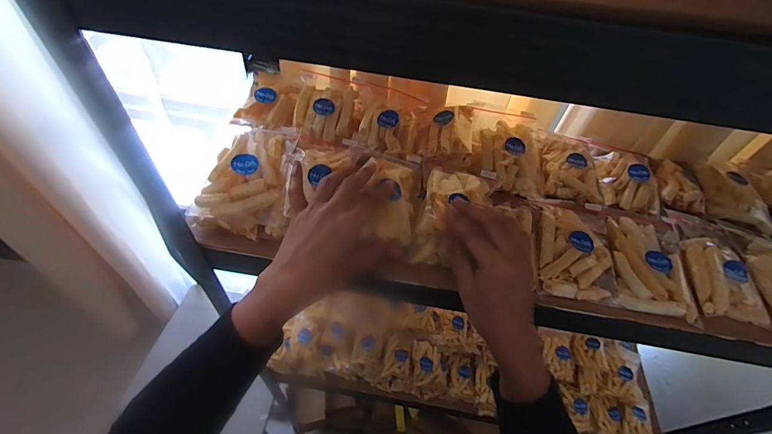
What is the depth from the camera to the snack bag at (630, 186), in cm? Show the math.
Edges: (598, 182), (657, 182)
Actual span across the line of sight ≈ 8.5 cm
Span in pixels = 657 − 598 = 59 px
Focal length ≈ 370 px
Depth = focal length × actual span ÷ span in pixels = 370 × 8.5 ÷ 59 = 53.3 cm
